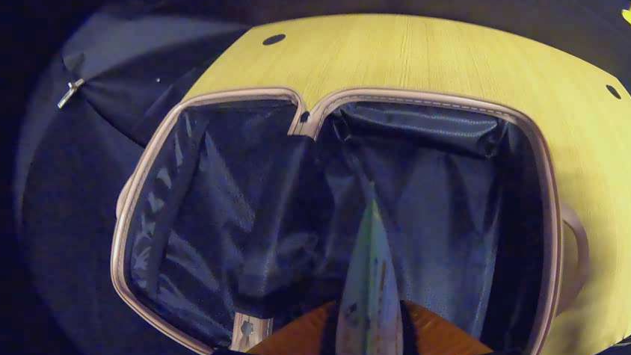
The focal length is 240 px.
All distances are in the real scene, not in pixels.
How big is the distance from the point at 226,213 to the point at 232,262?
0.060 meters

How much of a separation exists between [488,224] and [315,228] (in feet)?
0.593

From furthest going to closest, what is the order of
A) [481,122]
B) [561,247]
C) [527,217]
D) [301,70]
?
[301,70], [481,122], [527,217], [561,247]

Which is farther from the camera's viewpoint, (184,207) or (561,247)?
(184,207)

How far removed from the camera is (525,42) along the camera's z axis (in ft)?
1.059

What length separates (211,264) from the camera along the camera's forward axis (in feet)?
0.751

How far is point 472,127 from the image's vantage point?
0.660ft

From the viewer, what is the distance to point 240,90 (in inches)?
10.90

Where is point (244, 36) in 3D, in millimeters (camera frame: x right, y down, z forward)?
(-229, -451, 555)

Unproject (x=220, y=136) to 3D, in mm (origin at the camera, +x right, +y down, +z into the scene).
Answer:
(-124, -60, 287)

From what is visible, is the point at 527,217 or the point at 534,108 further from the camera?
the point at 534,108

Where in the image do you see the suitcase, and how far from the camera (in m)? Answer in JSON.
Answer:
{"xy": [550, 222], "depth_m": 0.116}

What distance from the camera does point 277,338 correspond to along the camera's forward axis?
0.082m

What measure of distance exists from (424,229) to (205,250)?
23.7 centimetres

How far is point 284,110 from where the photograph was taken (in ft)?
0.876

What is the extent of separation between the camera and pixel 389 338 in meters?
0.073

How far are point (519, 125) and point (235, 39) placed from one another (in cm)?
74.6

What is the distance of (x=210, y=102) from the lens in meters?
0.298

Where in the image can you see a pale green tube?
[368,295]
